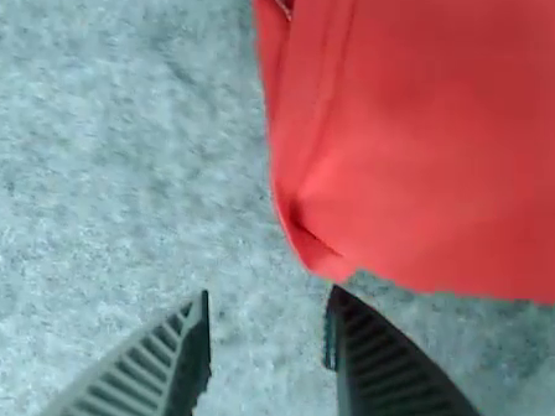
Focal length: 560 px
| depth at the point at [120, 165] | 20.0 cm |
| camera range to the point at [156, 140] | 19.7 cm |
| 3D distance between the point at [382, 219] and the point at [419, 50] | 5.8 cm |
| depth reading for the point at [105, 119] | 19.4 cm |
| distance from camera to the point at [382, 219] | 20.2 cm |
